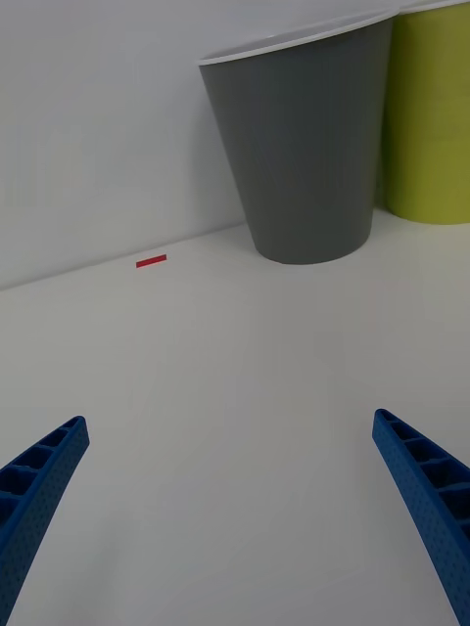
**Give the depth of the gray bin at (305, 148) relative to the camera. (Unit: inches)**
15.0

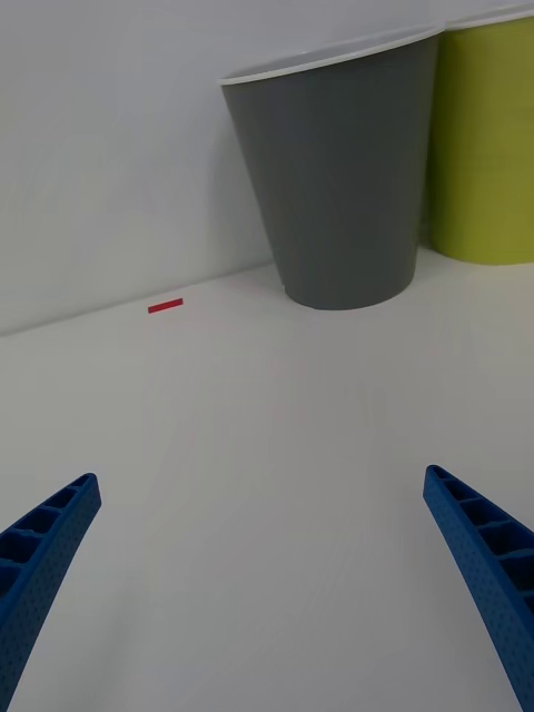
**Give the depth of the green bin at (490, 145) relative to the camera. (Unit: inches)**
16.4

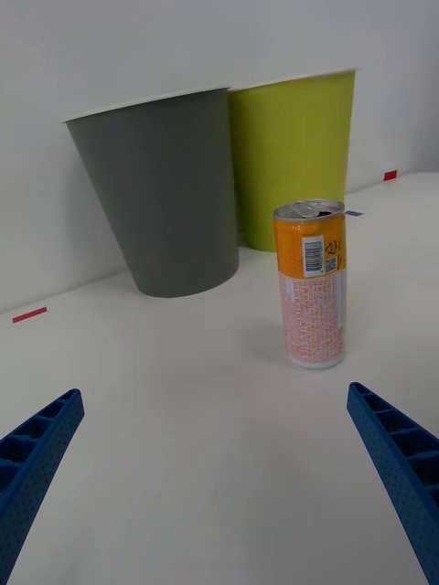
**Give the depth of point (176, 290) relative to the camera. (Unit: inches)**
18.4

